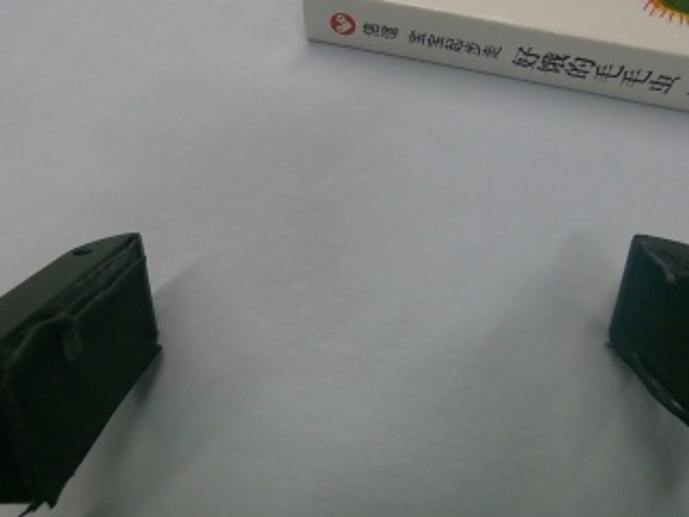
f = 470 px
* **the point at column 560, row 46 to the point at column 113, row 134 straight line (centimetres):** 11.5
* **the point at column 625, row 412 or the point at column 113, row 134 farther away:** point at column 113, row 134
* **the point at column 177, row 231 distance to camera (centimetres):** 10.8
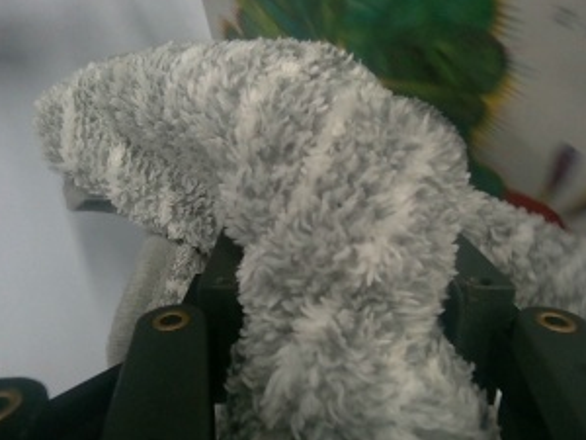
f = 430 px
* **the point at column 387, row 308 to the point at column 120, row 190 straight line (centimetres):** 6.1
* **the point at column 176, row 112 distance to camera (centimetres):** 8.0
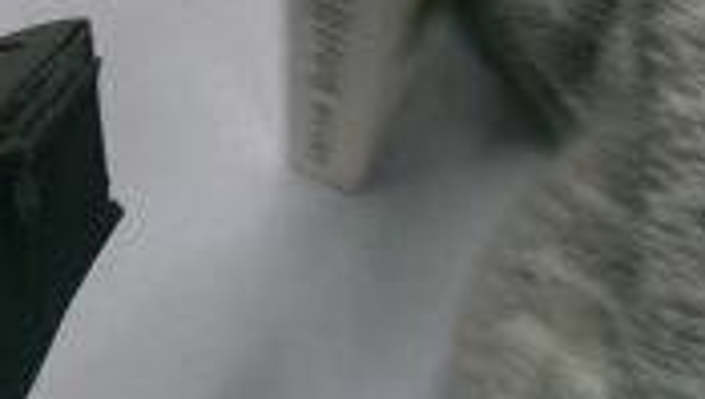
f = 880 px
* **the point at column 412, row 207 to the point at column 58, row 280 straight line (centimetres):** 9.7
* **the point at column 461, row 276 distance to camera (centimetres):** 17.4
